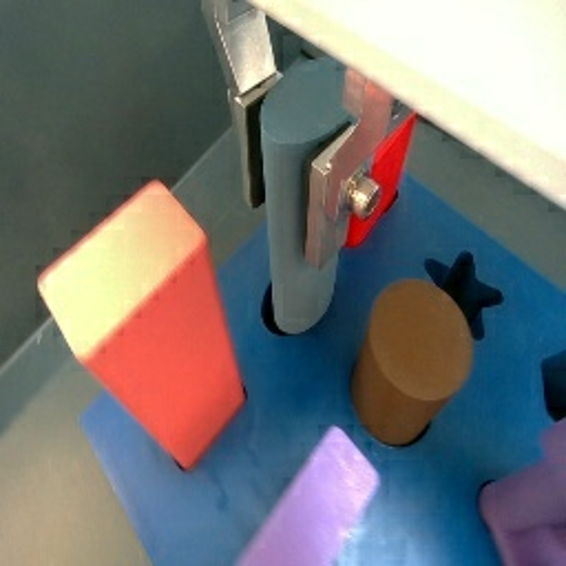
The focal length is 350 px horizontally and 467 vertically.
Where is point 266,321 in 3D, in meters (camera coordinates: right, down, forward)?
(-0.006, 0.017, 0.204)

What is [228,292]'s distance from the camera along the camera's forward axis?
20.7 cm

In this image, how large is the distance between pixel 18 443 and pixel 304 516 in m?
0.209

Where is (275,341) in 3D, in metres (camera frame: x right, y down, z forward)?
(-0.001, 0.025, 0.193)

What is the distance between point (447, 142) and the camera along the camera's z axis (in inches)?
12.88

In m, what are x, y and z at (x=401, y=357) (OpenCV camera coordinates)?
(0.049, 0.022, 0.134)

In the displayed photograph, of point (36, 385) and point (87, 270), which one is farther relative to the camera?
point (36, 385)

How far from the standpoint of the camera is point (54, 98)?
0.740ft

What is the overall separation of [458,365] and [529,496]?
42mm

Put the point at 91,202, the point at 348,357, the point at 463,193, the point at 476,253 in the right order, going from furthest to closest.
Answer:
1. the point at 463,193
2. the point at 91,202
3. the point at 476,253
4. the point at 348,357

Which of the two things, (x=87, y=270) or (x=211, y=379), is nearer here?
(x=87, y=270)

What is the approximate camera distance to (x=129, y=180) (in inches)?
11.06

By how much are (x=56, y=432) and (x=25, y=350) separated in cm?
6.0

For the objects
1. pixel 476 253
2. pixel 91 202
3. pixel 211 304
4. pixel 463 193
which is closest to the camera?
pixel 211 304

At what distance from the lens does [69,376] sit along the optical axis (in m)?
0.240

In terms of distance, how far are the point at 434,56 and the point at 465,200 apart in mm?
273

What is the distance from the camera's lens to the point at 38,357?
0.247 metres

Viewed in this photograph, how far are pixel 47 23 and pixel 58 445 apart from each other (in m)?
0.200

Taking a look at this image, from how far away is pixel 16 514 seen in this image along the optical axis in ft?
0.672

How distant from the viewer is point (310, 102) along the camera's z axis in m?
0.119

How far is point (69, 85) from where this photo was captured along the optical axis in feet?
0.754

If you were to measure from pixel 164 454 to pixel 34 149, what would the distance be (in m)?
0.176

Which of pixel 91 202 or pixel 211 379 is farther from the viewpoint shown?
pixel 91 202
